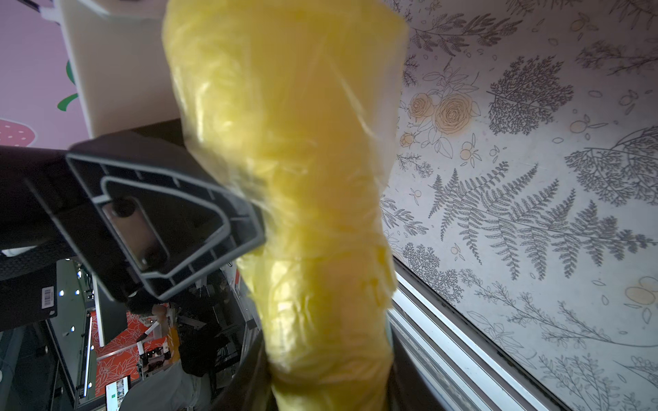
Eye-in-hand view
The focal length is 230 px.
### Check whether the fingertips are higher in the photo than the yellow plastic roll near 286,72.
no

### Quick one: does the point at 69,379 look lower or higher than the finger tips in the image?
lower

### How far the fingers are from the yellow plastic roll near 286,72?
3.5 in

